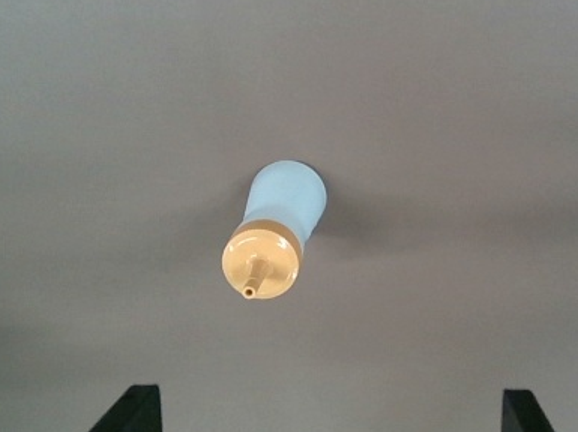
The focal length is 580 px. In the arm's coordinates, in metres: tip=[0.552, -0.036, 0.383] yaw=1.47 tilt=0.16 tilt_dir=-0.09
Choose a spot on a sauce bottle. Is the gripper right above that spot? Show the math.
Sauce bottle: at (275, 234)
Where the gripper would land: (357, 142)
Error right in the picture ≈ -0.054 m
Error up in the picture ≈ -0.034 m
Picture right, in the arm's axes = (cos(yaw), sin(yaw)) = (cos(1.47), sin(1.47)) = (0.101, 0.995)
Picture up, in the arm's axes = (-sin(yaw), cos(yaw)) = (-0.995, 0.101)
Move = error right × picture right + error up × picture up = -0.054 × (0.101, 0.995) + (-0.034) × (-0.995, 0.101) = (0.028, -0.057) m
Goal = tip + move = (0.552, -0.036) + (0.028, -0.057) = (0.580, -0.093) m
Distance to move = √(0.028² + (-0.057)²) = 0.064 m
Lined up (within 0.02 m)? 0.064 ≥ 0.02, so no
